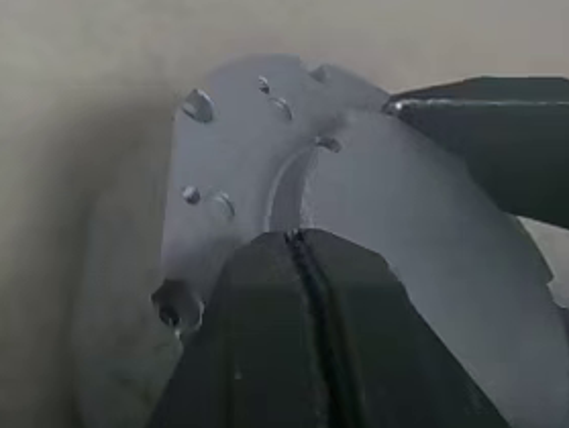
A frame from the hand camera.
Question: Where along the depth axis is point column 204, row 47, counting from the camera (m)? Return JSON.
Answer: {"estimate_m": 0.186}

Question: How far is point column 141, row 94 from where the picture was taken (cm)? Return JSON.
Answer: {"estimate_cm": 16.4}

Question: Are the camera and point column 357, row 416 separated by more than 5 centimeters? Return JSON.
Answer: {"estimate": true}

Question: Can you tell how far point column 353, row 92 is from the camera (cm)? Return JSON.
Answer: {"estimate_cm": 14.2}

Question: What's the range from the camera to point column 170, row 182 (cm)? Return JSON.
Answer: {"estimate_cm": 11.0}

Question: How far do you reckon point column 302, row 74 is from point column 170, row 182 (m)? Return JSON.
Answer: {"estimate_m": 0.037}

